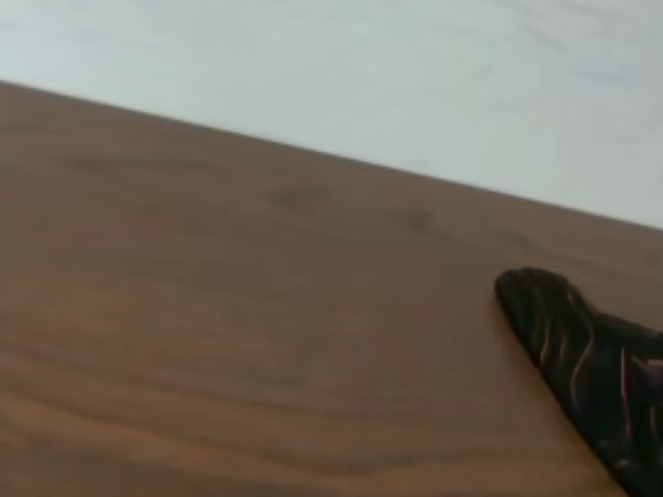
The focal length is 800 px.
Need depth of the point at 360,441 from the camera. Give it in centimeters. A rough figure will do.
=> 36 centimeters
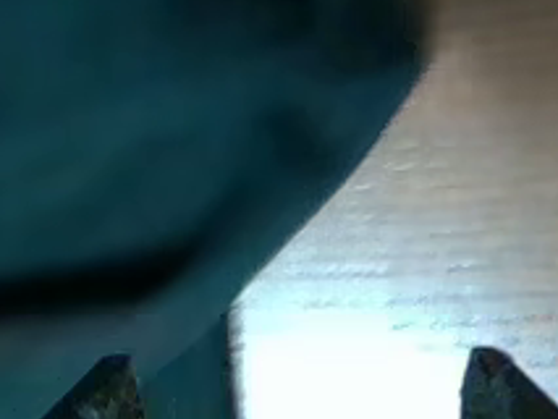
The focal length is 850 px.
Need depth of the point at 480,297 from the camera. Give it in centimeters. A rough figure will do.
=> 19 centimeters
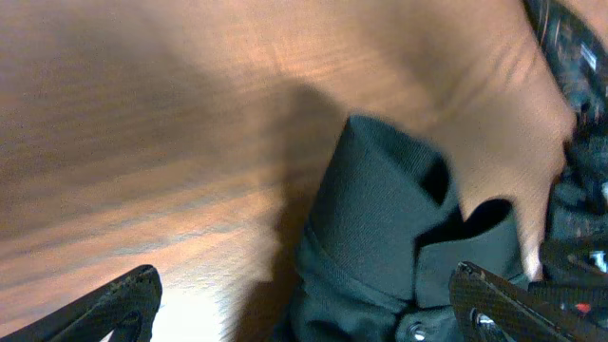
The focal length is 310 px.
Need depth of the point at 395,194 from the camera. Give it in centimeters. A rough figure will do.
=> 15 centimeters
